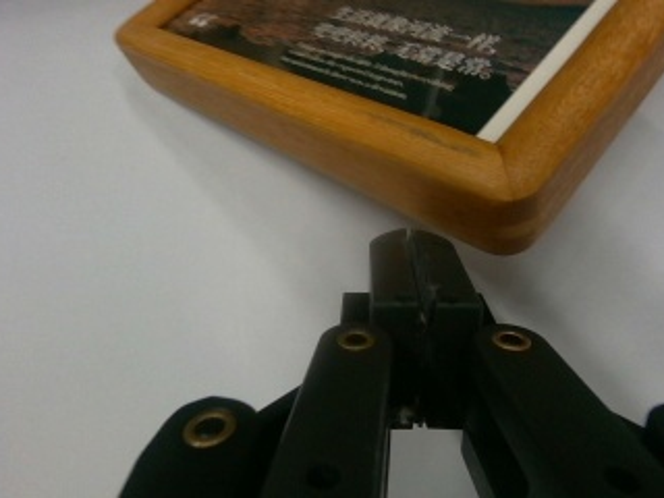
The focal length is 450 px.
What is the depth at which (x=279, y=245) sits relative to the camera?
149 mm

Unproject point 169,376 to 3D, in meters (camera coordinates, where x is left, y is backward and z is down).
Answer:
(0.047, -0.135, 0.037)

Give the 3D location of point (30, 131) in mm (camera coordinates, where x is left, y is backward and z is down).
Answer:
(121, -188, -47)

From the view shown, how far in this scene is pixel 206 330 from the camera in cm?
14.0

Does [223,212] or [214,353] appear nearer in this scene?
[214,353]

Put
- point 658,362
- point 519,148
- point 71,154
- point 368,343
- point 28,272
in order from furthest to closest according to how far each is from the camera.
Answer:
point 71,154
point 28,272
point 658,362
point 519,148
point 368,343

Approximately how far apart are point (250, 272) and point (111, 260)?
0.049 metres

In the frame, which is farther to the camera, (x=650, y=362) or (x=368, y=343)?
(x=650, y=362)

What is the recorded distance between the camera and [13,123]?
191 mm

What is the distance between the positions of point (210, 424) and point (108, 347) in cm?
9.7

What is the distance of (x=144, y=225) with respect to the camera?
0.160m

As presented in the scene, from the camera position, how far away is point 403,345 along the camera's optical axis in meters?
0.077

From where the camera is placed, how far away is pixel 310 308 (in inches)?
5.45

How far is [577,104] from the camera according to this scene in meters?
0.094

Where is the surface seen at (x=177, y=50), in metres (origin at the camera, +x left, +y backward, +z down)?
(0.052, -0.154, -0.067)

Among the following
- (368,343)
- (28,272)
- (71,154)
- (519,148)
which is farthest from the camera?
(71,154)

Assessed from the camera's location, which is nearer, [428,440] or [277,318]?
[428,440]

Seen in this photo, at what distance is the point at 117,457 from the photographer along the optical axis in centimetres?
12.7

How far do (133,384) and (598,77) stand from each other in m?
0.146

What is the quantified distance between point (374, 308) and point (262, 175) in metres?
0.099

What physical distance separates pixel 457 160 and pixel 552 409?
5.8 centimetres

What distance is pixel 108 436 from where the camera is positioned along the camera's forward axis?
0.426 ft

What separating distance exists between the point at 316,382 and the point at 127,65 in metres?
0.189
